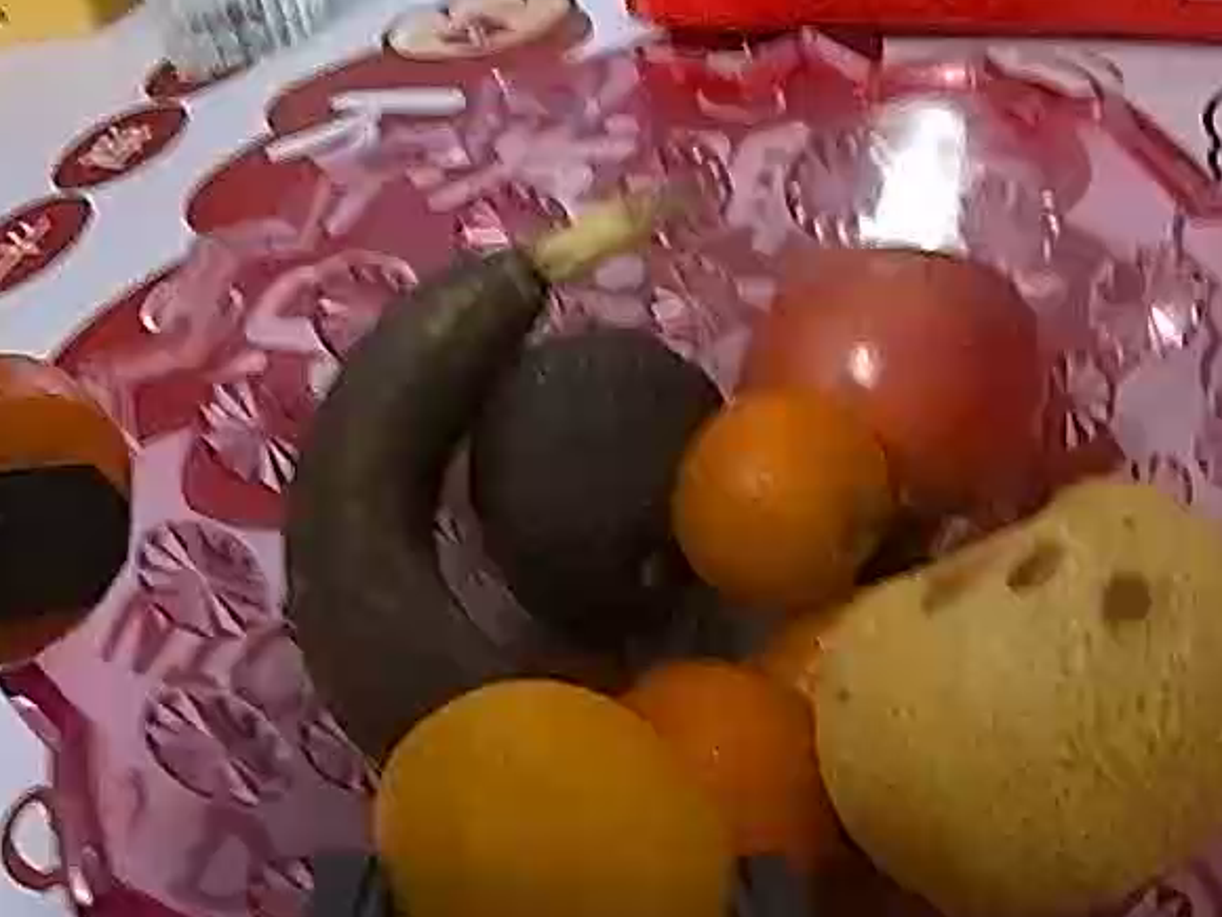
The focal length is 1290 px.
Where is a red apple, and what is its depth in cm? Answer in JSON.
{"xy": [898, 348], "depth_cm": 24.1}
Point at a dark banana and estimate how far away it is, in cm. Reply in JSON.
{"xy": [369, 538], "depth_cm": 24.2}
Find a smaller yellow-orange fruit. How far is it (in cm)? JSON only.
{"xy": [559, 850], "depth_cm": 11.1}
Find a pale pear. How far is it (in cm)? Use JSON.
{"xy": [1048, 694], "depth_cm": 15.5}
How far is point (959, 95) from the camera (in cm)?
29.4
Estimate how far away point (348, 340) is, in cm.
30.3
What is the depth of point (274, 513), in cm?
27.7
